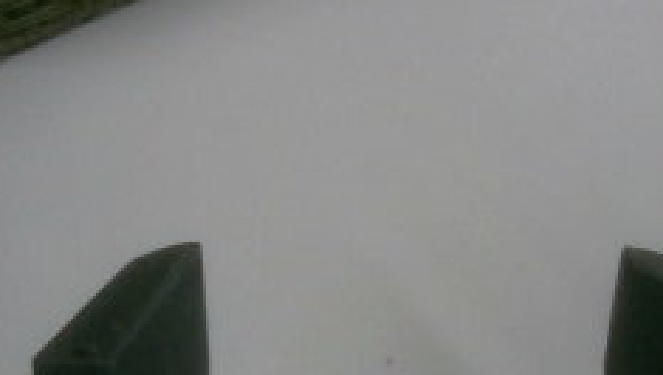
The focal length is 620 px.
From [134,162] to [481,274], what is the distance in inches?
6.35

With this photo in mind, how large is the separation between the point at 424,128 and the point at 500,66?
57 mm

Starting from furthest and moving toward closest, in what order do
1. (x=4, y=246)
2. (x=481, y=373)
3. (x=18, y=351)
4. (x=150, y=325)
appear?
(x=4, y=246) > (x=18, y=351) > (x=481, y=373) > (x=150, y=325)

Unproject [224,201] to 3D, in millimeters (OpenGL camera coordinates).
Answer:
(-45, -6, -261)

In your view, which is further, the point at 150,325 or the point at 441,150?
the point at 441,150

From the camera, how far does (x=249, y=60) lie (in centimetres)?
32.3

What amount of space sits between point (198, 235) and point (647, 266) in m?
0.191

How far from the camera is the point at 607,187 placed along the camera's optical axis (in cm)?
24.8

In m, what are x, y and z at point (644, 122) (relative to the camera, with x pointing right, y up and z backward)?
(0.139, 0.029, -0.269)

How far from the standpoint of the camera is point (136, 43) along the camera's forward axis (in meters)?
0.340

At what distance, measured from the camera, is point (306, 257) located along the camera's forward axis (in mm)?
239

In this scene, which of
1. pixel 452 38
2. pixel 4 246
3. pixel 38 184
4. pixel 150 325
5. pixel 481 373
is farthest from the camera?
pixel 452 38

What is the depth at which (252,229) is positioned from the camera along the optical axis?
25.0 centimetres

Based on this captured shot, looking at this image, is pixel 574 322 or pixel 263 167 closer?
pixel 574 322

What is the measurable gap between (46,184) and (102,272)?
0.061m

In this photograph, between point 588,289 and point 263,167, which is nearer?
point 588,289

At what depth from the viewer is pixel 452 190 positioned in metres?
0.254

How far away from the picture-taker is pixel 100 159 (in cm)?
28.5

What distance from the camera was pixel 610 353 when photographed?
3.86 inches

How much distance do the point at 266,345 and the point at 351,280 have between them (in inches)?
1.57

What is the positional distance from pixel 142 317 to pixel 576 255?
0.191 m

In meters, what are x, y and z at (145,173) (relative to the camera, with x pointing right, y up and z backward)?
(-0.082, 0.006, -0.276)

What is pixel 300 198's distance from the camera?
258mm
